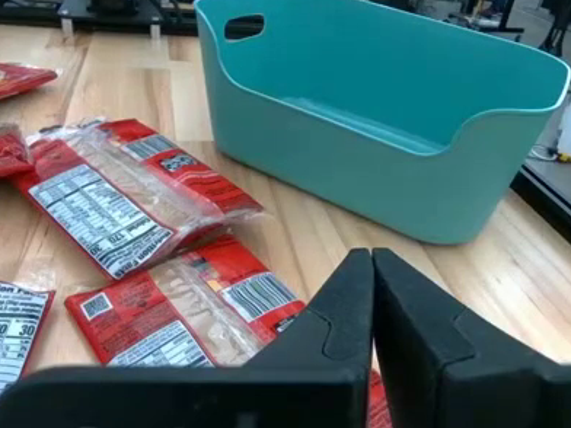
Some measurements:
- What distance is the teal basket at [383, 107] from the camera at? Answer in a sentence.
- Measured from the camera, the teal basket at [383, 107] is 0.488 meters away.
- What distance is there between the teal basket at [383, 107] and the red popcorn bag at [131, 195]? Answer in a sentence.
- The direct distance between the teal basket at [383, 107] and the red popcorn bag at [131, 195] works out to 0.277 meters.
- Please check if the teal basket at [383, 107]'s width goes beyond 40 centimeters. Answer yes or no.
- no
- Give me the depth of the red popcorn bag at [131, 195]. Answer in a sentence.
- From the viewpoint of this photo, the red popcorn bag at [131, 195] is 0.296 meters away.
